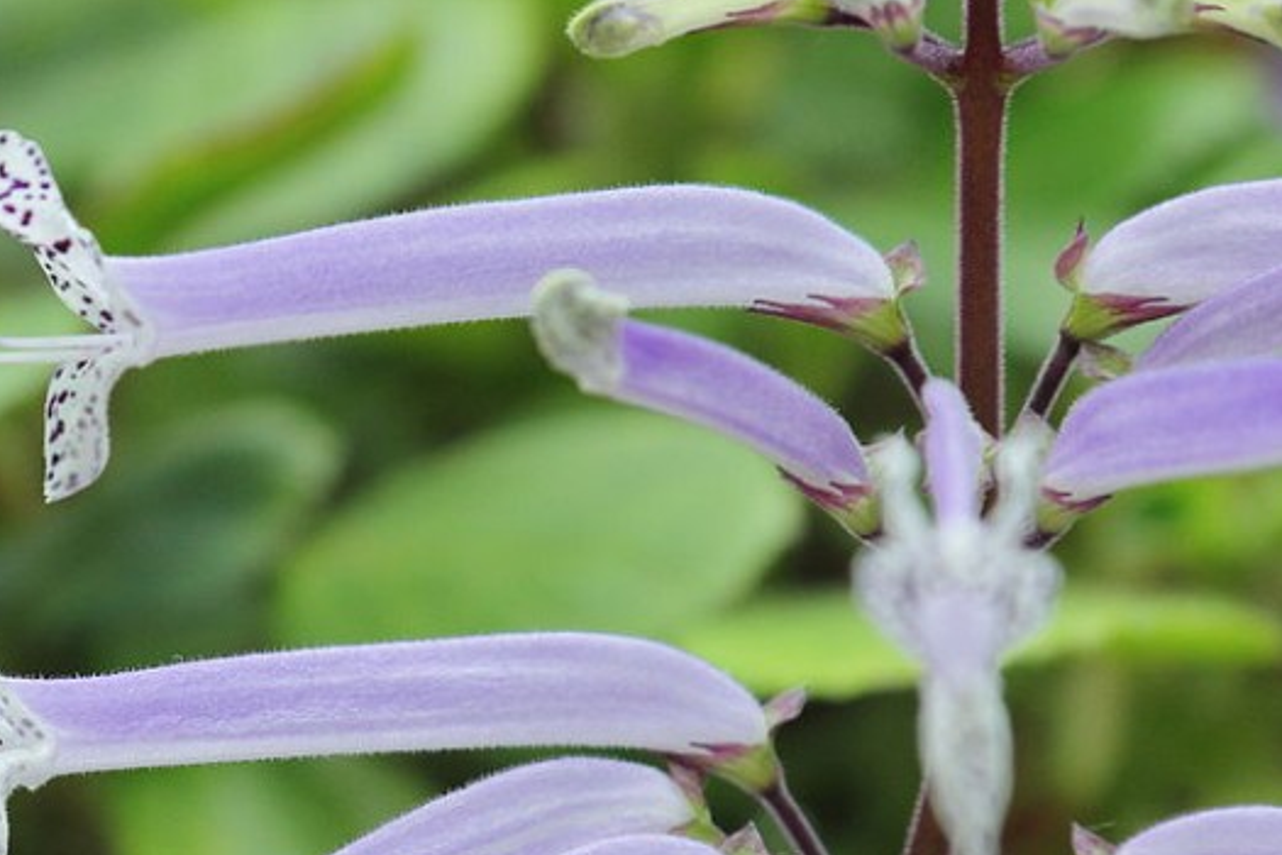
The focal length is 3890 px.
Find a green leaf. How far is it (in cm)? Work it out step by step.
Position in the image: (1075, 629)
Endpoints: (689, 648), (1280, 629)
Size in the image = √((1280 − 689)² + (648 − 629)²) = 591 px
Real size ≈ 2.4 cm
Distance = focal length × real size / size in the image = 3890 × 2.4 / 591 = 15.8 cm
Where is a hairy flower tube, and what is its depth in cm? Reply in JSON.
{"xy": [369, 272], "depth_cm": 10.6}
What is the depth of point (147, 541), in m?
0.176
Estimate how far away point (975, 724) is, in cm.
9.0
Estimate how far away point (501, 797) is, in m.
0.111
